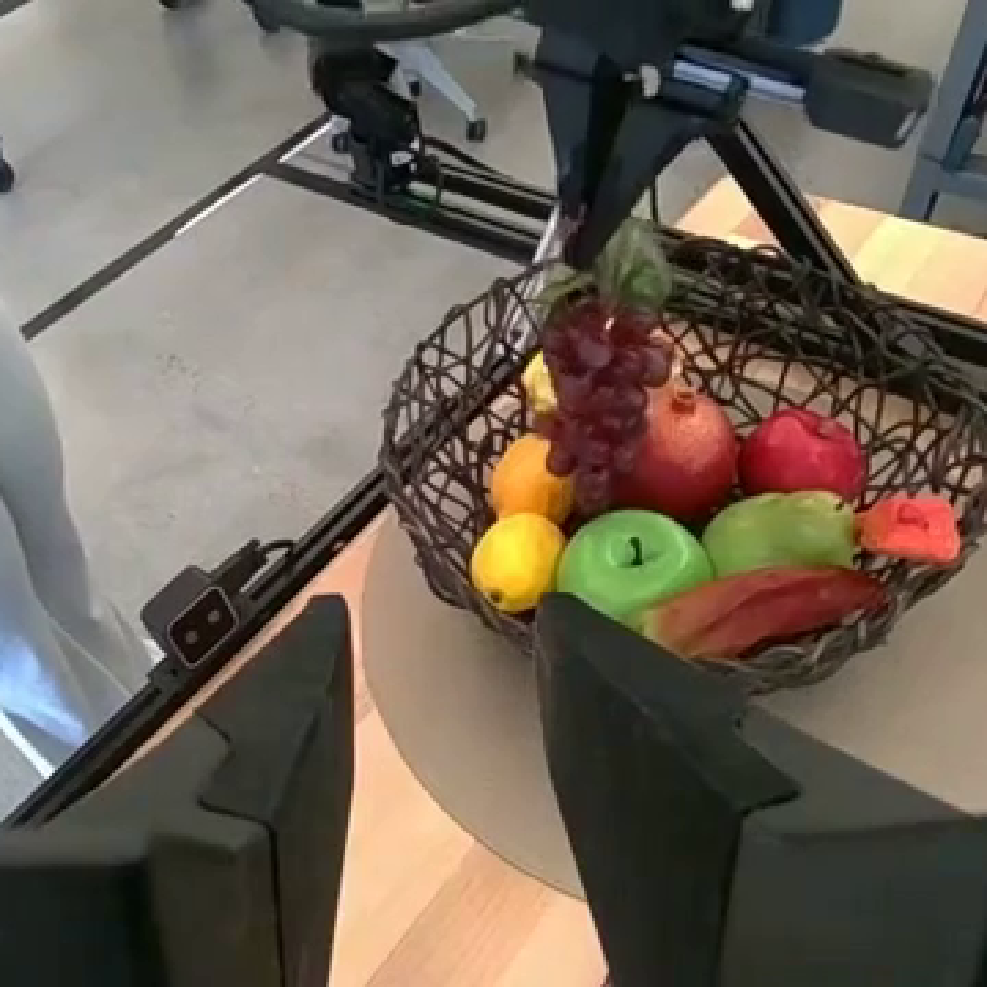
I need to move sideways to line up with the yellow fruit at <516, 552>, and the move is 7.0 cm right.
The gap between the jaw tips and the red pomegranate-like fruit at <801, 453> is about 44.4 cm.
